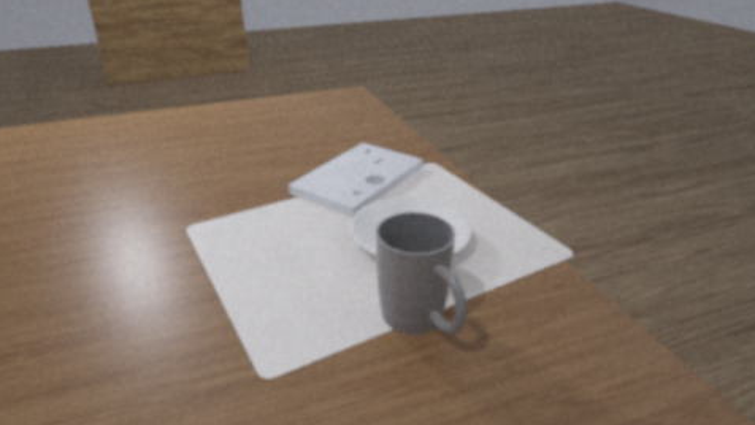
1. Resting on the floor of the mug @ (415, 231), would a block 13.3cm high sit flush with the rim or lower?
nope
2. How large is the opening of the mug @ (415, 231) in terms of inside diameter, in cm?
6.8
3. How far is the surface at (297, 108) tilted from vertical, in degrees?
90
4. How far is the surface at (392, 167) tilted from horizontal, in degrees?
1
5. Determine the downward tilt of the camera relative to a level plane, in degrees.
31
